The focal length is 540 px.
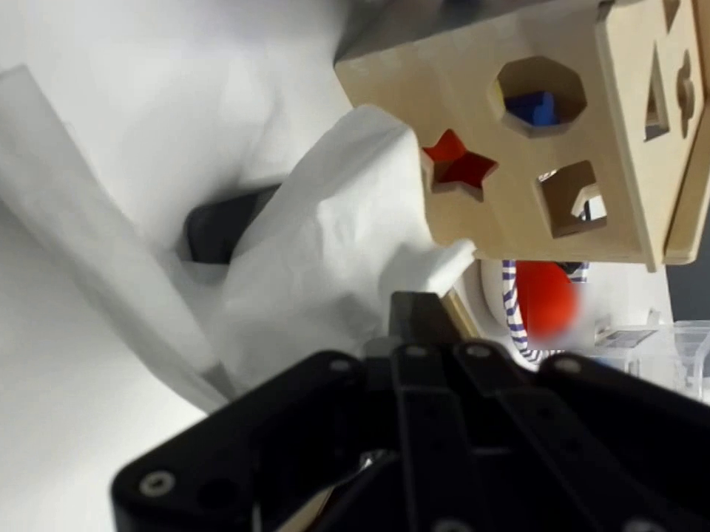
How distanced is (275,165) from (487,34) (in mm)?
105

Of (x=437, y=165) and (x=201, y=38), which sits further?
(x=437, y=165)

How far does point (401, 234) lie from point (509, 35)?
94 millimetres

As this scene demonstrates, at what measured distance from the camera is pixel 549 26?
8.34 inches

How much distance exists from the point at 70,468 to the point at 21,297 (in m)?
0.06

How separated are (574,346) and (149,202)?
0.50m

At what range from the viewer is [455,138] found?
0.926ft

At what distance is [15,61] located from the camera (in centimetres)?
16.2

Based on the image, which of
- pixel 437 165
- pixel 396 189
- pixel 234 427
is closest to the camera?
pixel 234 427

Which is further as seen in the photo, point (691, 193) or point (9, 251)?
point (691, 193)

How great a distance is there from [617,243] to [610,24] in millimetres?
118

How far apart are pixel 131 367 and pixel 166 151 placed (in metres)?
0.08

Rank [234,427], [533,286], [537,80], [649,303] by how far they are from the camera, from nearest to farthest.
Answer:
1. [234,427]
2. [537,80]
3. [533,286]
4. [649,303]

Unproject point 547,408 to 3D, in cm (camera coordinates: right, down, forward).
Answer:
(3.5, 2.6, 10.1)

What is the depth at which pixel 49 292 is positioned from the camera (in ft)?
0.56

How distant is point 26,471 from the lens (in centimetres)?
16.8

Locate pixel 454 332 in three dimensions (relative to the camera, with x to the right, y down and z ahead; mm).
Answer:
(25, 17, 142)

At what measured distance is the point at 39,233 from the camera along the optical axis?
160 millimetres

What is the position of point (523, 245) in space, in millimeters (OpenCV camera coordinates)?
(93, -11, 312)

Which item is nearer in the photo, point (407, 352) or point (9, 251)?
point (407, 352)

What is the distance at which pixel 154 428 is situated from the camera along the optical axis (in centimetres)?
20.4

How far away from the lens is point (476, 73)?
0.24 meters

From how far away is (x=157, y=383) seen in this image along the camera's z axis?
204 mm
